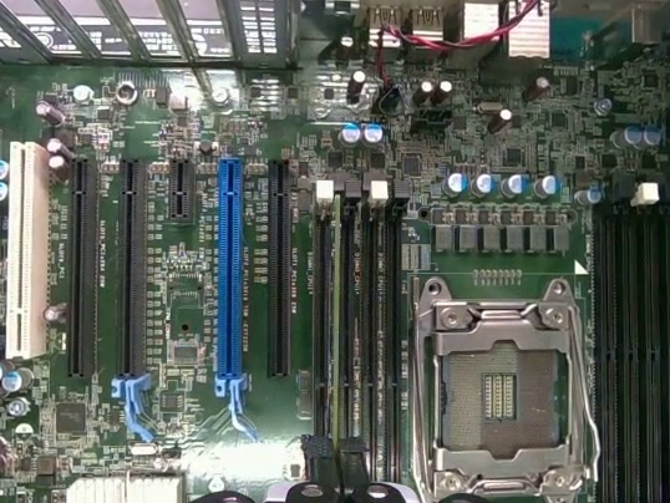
### From this vantage point, how far off is the spot at (669, 350)? Tell me briefly.
The depth is 8.6 in.

### So how far away from us is the spot at (335, 463) in this picture? Tell me briefly.
4.6 in.

### Work out how far the spot at (386, 334) is from the camera's viewpoint. Tell me briefly.
The camera is 8.2 in from the spot at (386, 334).

### Measure the spot at (237, 314) to the spot at (431, 498), straight line. Tell me briefly.
4.4 in or so.

### From the camera, how far is the spot at (379, 57)? Tell me briefly.
That's 8.1 in.

### So how far away from us is the spot at (344, 218) in this picture? Tell me briefly.
8.1 in.

### Would you say the spot at (431, 498) lies more than 20 in from where the camera is? (yes/no)
no

